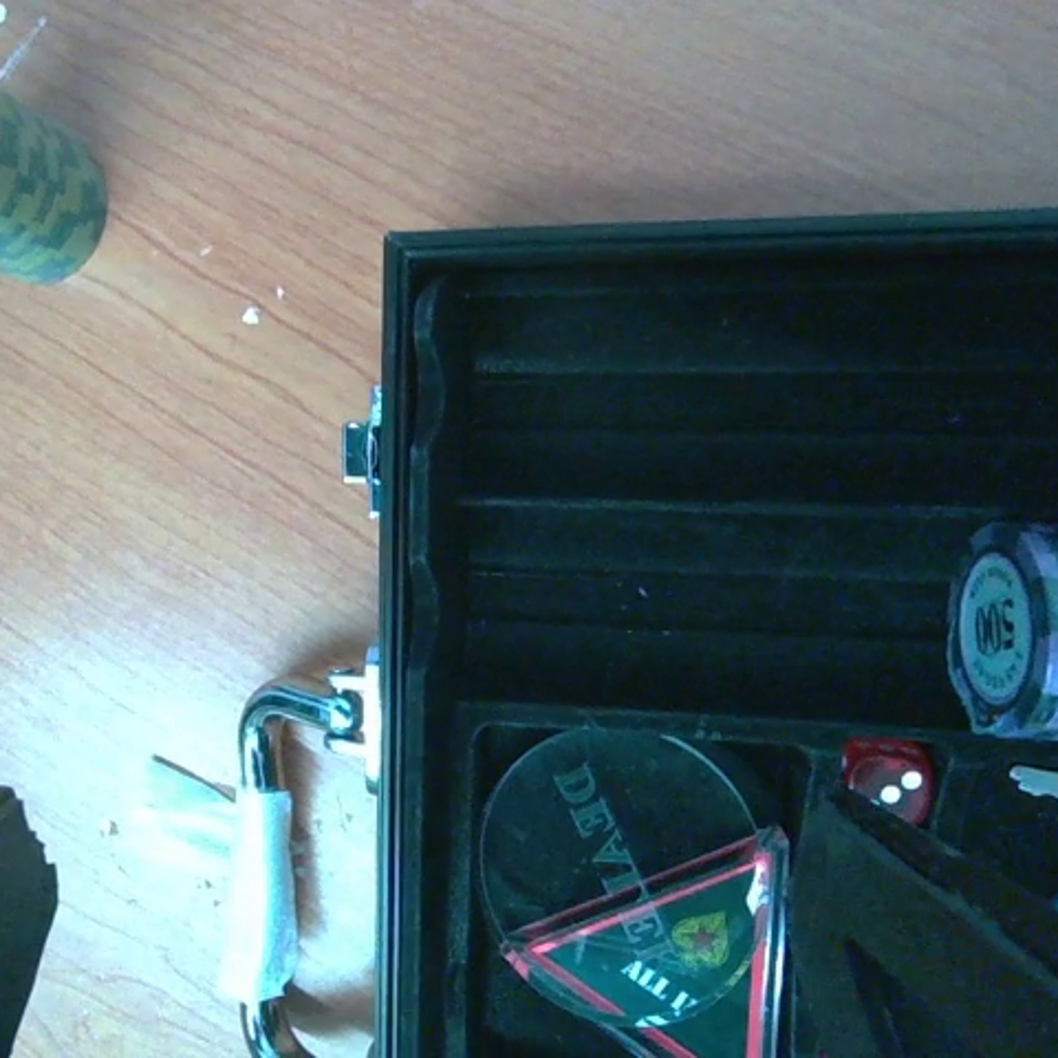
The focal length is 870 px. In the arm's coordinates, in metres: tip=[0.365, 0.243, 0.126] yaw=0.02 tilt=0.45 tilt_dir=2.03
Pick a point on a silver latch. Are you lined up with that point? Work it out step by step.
Silver latch: at (362, 435)
Spot straight below the gripper: (505, 667)
Gap right in the picture: about -0.029 m
Gap up in the picture: about 0.050 m
Picture right, in the arm's axes = (cos(yaw), sin(yaw)) = (cos(0.02), sin(0.02)) = (1.000, 0.020)
Picture up, in the arm's axes = (-sin(yaw), cos(yaw)) = (-0.020, 1.000)
Move = gap right * picture right + gap up * picture up = -0.029 * (1.000, 0.020) + 0.050 * (-0.020, 1.000) = (-0.030, 0.049) m
Goal = tip + move = (0.365, 0.243) + (-0.030, 0.049) = (0.335, 0.292) m
Distance to move = sqrt((-0.030)^2 + 0.049^2) = 0.057 m
Lined up (within 0.02 m)? 0.057 >= 0.02, so no
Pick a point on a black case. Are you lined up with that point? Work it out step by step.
Black case: at (695, 461)
Spot straight below the gripper: (505, 667)
Gap right in the picture: about 0.040 m
Gap up in the picture: about 0.045 m
Picture right, in the arm's axes = (cos(yaw), sin(yaw)) = (cos(0.02), sin(0.02)) = (1.000, 0.020)
Picture up, in the arm's axes = (-sin(yaw), cos(yaw)) = (-0.020, 1.000)
Move = gap right * picture right + gap up * picture up = 0.040 * (1.000, 0.020) + 0.045 * (-0.020, 1.000) = (0.039, 0.046) m
Goal = tip + move = (0.365, 0.243) + (0.039, 0.046) = (0.404, 0.289) m
Distance to move = sqrt(0.039^2 + 0.046^2) = 0.060 m
Lined up (within 0.02 m)? 0.060 >= 0.02, so no
